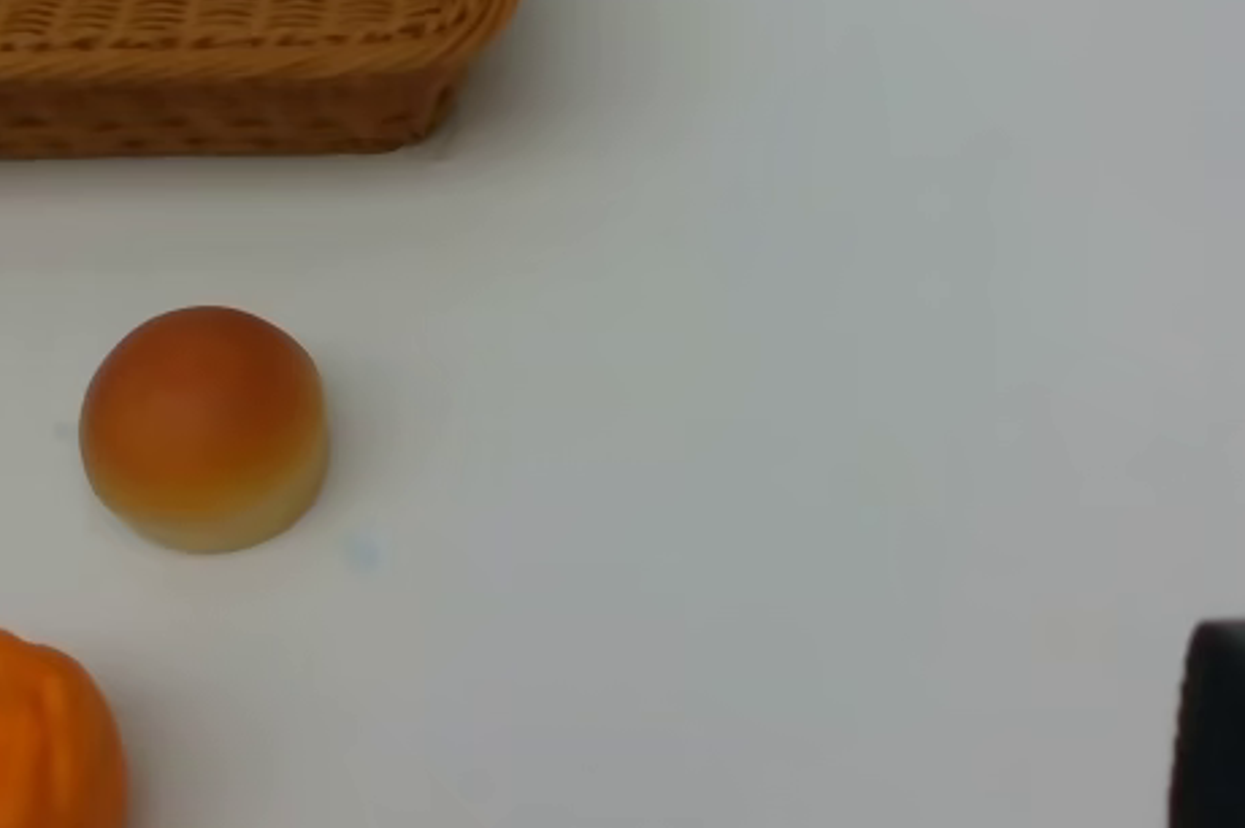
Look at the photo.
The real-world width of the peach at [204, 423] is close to 6.5 centimetres.
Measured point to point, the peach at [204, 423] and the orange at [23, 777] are 10.3 centimetres apart.
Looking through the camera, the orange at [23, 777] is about 34.5 centimetres away.
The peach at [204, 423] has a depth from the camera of 41.9 centimetres.
